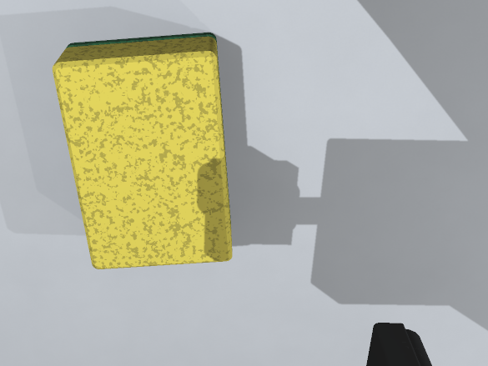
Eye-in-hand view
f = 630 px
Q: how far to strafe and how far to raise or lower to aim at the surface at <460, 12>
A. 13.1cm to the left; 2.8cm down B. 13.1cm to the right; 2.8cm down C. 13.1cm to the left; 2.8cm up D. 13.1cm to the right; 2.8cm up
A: D
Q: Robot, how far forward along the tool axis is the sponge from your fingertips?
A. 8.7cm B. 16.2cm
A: B
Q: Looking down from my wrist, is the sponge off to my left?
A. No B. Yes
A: B
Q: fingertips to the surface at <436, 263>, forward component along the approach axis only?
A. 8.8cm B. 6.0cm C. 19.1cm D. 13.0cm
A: C
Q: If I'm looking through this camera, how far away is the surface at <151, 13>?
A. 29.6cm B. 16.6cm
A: A
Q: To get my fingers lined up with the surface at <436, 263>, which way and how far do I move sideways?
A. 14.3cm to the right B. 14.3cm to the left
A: A
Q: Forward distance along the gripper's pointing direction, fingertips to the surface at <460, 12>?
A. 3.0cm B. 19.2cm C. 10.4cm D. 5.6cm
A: B
